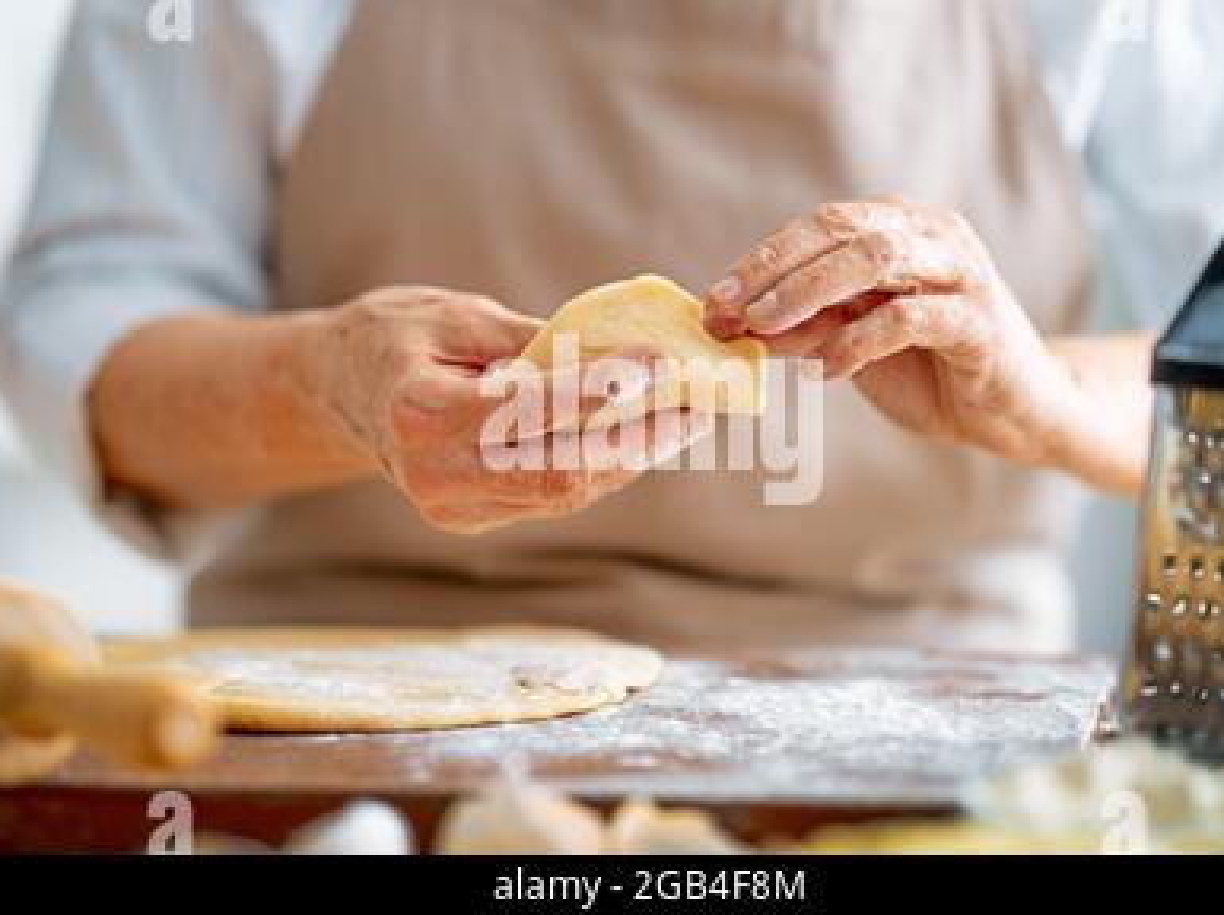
> What depth would a depth sensor at the camera report for the round piece of dough located at 398,678 (m)? A rough figure will do. Tell me briefly.
Roughly 1.8 metres.
> how about pixel 697,49, is it farther than 5 metres from the camera
(yes/no)
no
> What's the camera depth reading for pixel 977,611 (m)? A rough figure will do. Tell me briefly.
Looks like 2.2 metres.
> please estimate depth for pixel 723,81
Report lengths in m. A rough figure will do. Tell me briefly.
It's 2.1 metres away.
